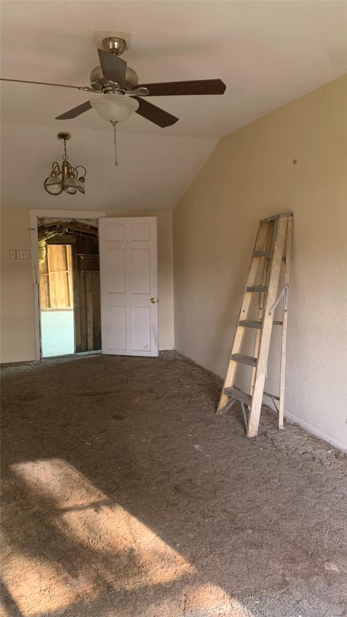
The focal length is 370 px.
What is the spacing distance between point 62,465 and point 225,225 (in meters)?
2.86

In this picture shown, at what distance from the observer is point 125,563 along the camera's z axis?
5.59 ft

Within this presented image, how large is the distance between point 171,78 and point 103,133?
141 centimetres

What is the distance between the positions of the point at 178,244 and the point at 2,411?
3.29 meters

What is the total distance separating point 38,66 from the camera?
246 cm

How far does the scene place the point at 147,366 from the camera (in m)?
5.06

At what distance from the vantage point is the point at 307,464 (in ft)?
8.18

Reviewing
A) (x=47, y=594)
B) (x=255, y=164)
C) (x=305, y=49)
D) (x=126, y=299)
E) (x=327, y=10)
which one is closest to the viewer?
(x=47, y=594)

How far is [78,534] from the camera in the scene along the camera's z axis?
6.24 feet

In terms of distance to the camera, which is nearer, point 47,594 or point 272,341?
point 47,594

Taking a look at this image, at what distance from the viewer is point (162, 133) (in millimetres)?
3945

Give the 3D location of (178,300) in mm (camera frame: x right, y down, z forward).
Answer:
(70, -119, 5699)

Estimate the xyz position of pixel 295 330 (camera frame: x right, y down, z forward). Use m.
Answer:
(0.99, 0.18, 3.06)

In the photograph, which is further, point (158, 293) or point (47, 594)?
point (158, 293)

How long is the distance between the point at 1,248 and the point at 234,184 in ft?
10.6

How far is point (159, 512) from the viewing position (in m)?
2.05

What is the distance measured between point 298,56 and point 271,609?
2.92 metres

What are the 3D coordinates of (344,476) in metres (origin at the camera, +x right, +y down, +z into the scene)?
(1.07, 1.05, 2.34)

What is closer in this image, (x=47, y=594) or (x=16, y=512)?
(x=47, y=594)

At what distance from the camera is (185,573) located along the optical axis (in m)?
1.64

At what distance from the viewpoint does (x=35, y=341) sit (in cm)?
532

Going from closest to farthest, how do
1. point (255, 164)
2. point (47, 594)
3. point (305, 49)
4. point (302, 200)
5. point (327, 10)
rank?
point (47, 594)
point (327, 10)
point (305, 49)
point (302, 200)
point (255, 164)

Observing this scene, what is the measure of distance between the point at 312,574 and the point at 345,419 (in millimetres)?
1226
